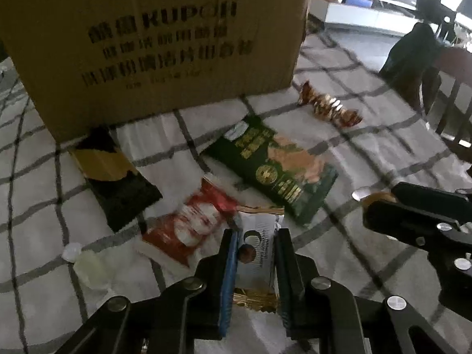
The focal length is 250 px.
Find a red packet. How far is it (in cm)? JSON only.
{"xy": [189, 222], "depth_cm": 13.0}
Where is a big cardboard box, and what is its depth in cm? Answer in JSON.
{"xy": [157, 31], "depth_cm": 13.8}
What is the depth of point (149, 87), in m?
0.17
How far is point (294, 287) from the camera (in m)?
0.08
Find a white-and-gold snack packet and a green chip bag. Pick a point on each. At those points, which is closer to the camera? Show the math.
White-and-gold snack packet: pixel (257, 255), depth ~ 11.5 cm
Green chip bag: pixel (279, 165), depth ~ 16.7 cm
Compare the depths: 11.5 < 16.7
Closer: white-and-gold snack packet
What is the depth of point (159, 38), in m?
0.14
